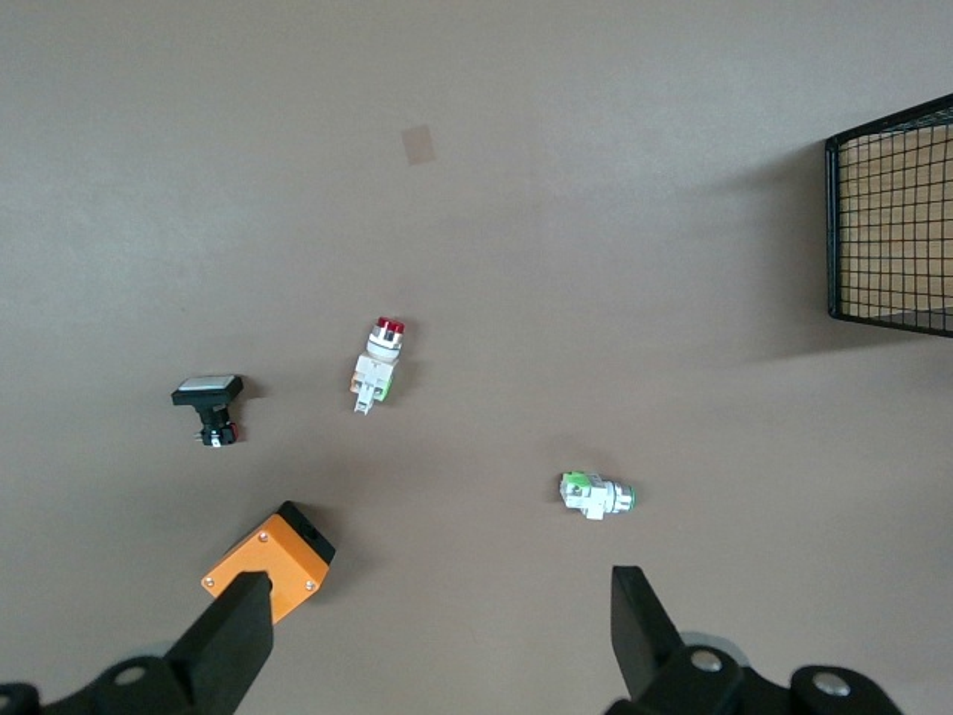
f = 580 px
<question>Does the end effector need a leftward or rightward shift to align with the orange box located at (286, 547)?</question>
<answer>left</answer>
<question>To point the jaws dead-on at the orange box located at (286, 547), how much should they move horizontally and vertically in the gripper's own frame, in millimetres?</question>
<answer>left 156; down 122</answer>
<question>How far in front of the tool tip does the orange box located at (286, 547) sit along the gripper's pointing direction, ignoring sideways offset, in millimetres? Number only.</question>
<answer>314</answer>
